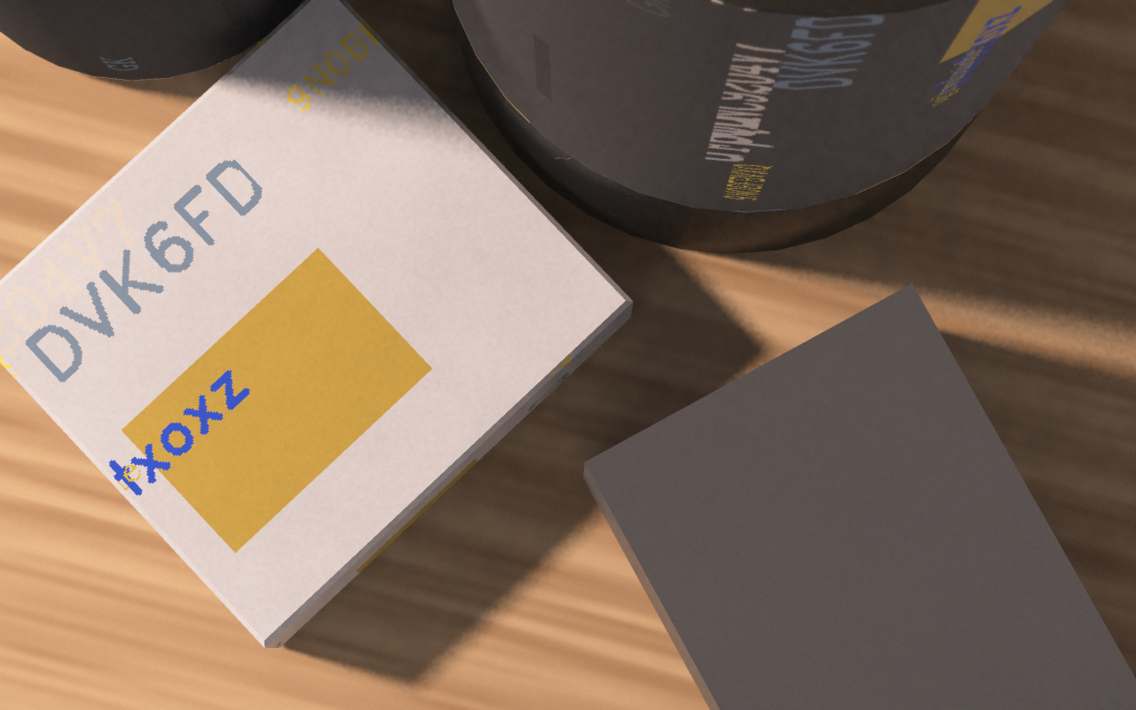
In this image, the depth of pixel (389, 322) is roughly 38.0 cm.
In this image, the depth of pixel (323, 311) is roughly 38.0 cm.
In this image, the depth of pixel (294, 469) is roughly 37.7 cm.
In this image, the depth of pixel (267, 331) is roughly 38.0 cm.
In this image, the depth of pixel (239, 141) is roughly 38.3 cm.
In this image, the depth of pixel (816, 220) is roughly 38.0 cm.
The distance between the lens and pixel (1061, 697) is 35.8 cm.
